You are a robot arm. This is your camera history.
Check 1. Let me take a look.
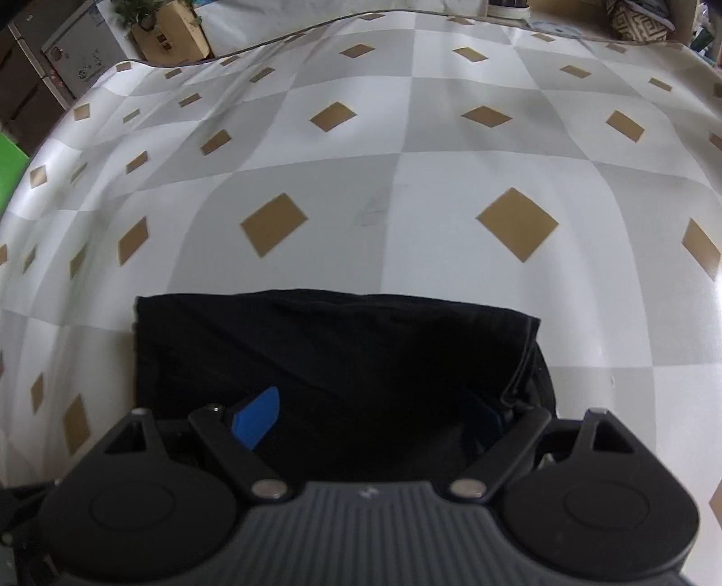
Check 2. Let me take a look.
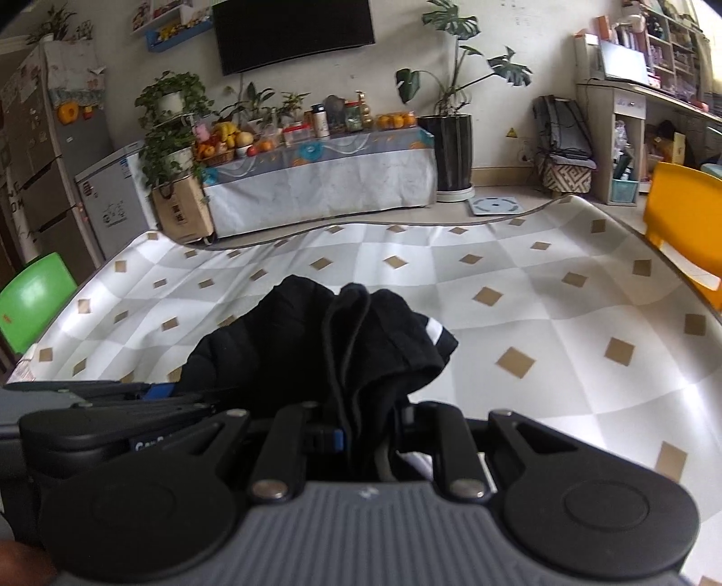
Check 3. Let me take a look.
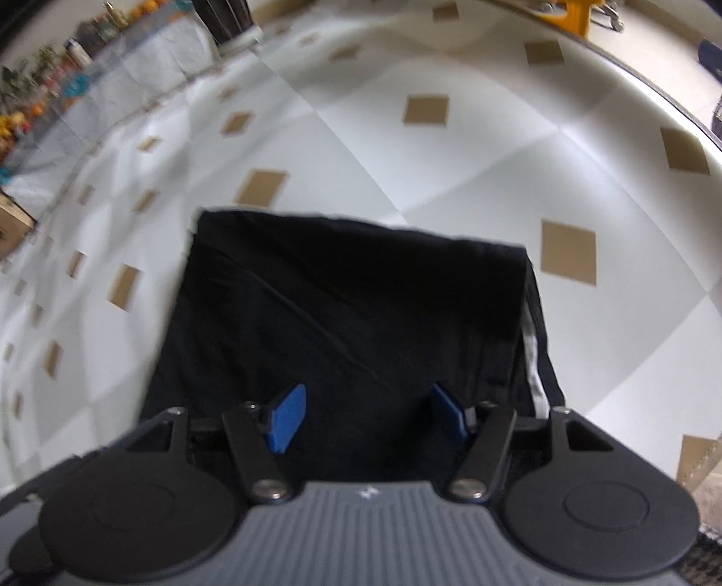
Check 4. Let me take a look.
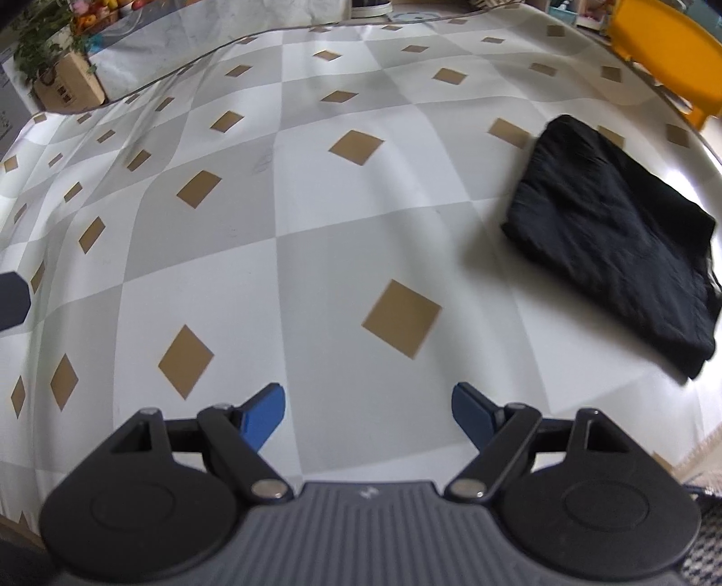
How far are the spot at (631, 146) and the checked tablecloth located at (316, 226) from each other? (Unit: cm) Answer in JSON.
{"estimate_cm": 43.3}

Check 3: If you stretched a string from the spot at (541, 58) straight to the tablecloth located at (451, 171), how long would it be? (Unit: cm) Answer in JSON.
{"estimate_cm": 20.3}

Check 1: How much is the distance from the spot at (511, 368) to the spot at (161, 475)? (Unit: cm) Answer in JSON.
{"estimate_cm": 11.3}

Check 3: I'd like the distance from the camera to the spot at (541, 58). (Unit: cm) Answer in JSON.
{"estimate_cm": 24.9}

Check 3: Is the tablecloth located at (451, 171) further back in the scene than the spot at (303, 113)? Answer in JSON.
{"estimate": false}

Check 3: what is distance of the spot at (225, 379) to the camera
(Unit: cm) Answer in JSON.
{"estimate_cm": 19.4}

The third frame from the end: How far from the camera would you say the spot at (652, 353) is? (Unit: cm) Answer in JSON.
{"estimate_cm": 35.6}

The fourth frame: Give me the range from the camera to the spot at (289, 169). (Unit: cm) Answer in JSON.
{"estimate_cm": 30.1}

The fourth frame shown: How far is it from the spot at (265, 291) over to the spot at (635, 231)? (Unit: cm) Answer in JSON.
{"estimate_cm": 33.6}

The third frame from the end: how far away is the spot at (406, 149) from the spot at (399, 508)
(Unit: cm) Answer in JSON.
{"estimate_cm": 165.8}

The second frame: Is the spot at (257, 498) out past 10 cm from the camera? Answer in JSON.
{"estimate": false}

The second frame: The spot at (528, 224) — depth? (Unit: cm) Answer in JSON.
{"estimate_cm": 81.2}

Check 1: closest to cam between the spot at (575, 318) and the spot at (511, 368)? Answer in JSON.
{"estimate": "spot at (511, 368)"}

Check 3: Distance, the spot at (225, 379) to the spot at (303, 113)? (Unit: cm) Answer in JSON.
{"estimate_cm": 29.0}

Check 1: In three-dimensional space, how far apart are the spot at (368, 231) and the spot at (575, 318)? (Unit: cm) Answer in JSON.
{"estimate_cm": 13.8}

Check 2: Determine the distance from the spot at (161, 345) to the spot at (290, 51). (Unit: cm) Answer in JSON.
{"estimate_cm": 169.7}

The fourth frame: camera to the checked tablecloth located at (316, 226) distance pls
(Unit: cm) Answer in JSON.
{"estimate_cm": 27.2}

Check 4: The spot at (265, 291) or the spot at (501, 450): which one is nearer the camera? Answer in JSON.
{"estimate": "spot at (501, 450)"}

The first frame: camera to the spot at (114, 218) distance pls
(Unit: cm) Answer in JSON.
{"estimate_cm": 30.6}

